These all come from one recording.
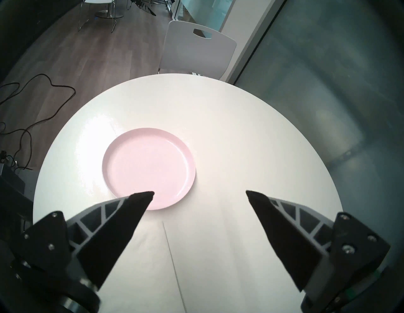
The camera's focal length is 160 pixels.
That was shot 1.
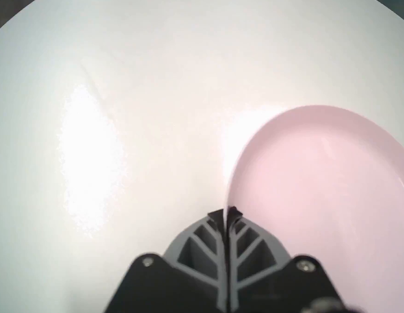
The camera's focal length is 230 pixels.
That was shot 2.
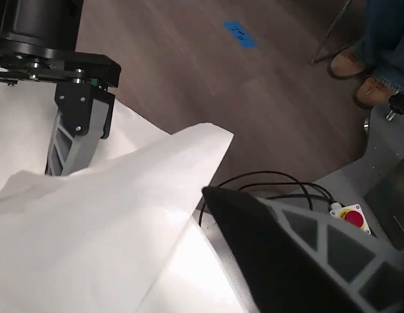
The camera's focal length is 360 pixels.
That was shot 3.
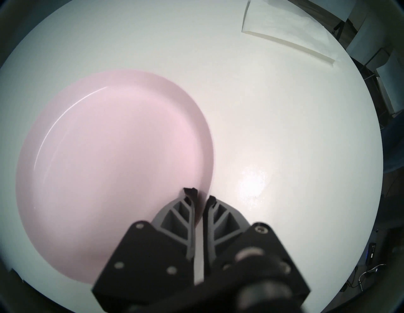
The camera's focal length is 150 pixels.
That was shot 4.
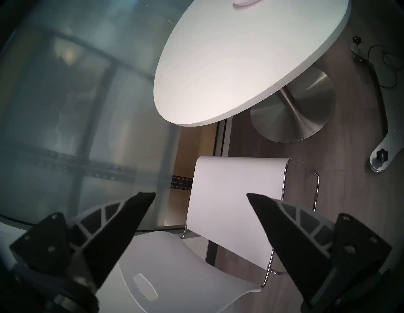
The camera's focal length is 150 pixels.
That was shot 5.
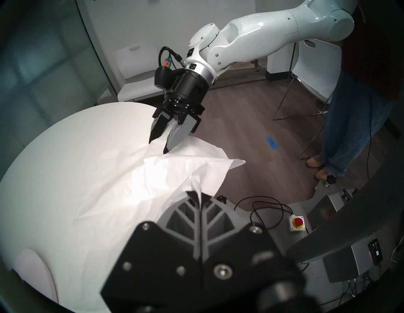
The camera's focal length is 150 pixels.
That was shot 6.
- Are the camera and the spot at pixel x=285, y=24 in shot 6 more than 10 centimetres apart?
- Yes.
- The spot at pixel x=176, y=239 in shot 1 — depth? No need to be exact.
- The spot at pixel x=176, y=239 in shot 1 is at a depth of 27 centimetres.
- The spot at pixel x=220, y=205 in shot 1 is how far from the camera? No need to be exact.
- From the lens, the spot at pixel x=220, y=205 in shot 1 is about 34 centimetres away.
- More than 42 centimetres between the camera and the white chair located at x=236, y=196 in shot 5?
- Yes.
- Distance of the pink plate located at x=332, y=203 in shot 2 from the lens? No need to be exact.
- The scene depth at the pink plate located at x=332, y=203 in shot 2 is 14 centimetres.
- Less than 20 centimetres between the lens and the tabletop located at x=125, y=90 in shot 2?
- Yes.
